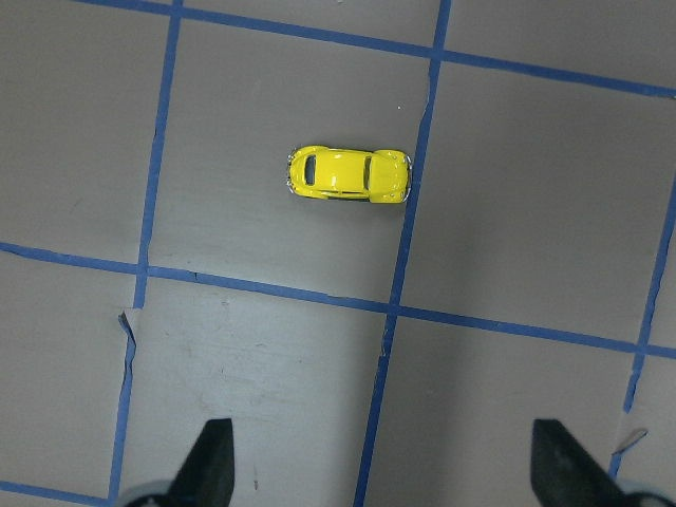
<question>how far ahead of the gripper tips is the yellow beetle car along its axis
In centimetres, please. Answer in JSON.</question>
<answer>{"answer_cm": 27.7}</answer>
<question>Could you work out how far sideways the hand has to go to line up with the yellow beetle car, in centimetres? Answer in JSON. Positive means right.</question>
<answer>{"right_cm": -3.0}</answer>
